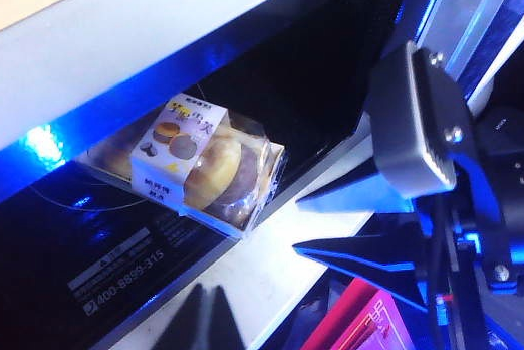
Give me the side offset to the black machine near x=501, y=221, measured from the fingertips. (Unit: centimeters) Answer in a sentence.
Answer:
Measured sideways from the fingers, the position of the black machine near x=501, y=221 is 12.4cm right.
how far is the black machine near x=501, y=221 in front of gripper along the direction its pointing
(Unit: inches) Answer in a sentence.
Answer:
Looking down the gripper's axis, the fingertips are behind the black machine near x=501, y=221 by 3.9in.
